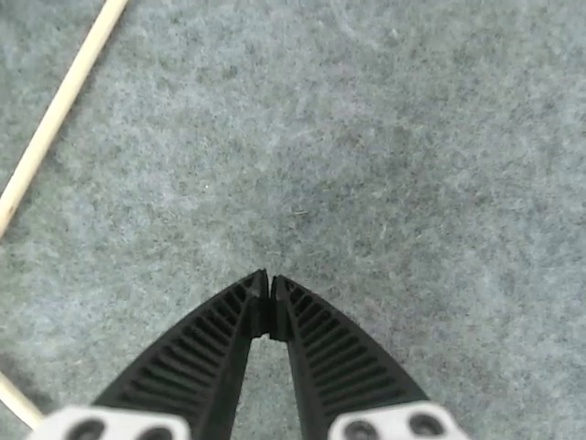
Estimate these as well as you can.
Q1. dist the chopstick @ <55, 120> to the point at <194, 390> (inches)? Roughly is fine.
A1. about 5 in

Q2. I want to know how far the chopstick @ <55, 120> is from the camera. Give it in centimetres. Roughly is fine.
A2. about 15 cm

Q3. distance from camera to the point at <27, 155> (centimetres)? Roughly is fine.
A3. about 15 cm

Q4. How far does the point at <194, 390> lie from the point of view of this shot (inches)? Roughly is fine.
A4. about 3 in

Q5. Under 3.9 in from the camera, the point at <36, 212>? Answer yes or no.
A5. no

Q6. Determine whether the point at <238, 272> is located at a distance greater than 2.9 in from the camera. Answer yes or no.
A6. yes

